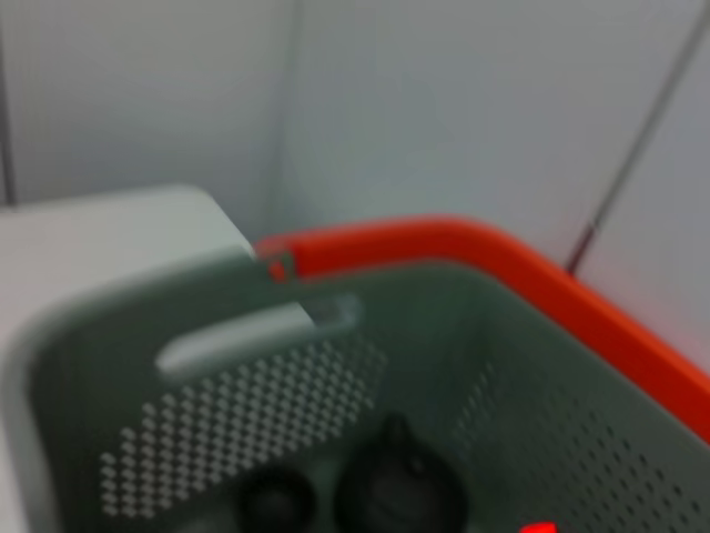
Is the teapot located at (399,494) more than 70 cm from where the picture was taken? No
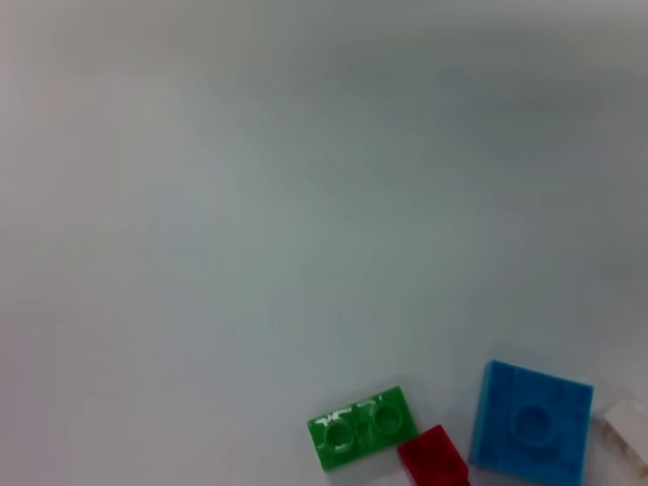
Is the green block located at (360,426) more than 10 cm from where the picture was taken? Yes
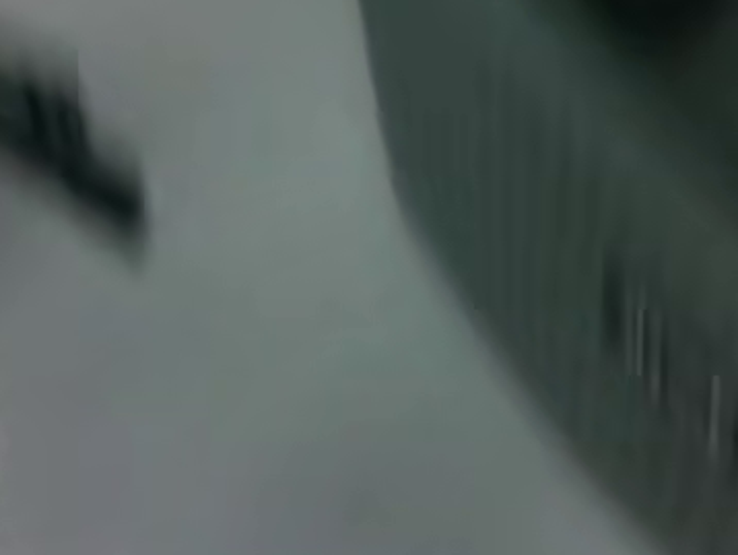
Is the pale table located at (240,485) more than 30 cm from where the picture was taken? Yes
